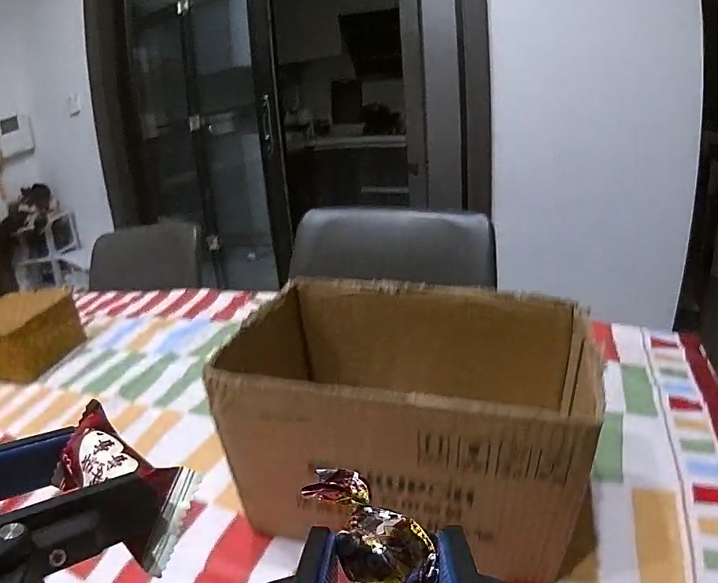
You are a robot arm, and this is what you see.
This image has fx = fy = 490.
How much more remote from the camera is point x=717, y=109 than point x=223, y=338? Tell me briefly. Just about 208.3 centimetres.
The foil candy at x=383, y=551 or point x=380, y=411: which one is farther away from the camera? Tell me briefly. Point x=380, y=411 is farther.
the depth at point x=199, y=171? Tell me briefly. Roughly 183.5 centimetres.
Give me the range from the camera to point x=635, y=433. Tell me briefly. 40.5 centimetres.
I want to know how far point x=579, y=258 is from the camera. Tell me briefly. Maybe 133.2 centimetres.
